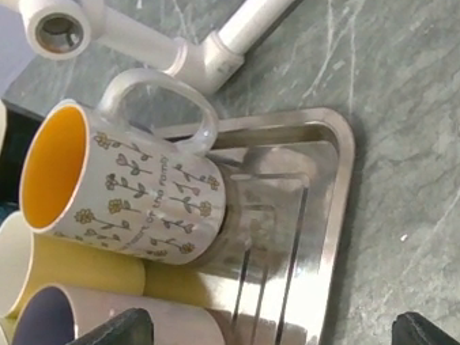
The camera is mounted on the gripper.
(1) right or left: where does the mug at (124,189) have to go to get to the silver metal tray at (285,152)?
A: right
B: left
Solution: A
(2) Is the mug under 9 cm wide?
A: Yes
B: No
Solution: B
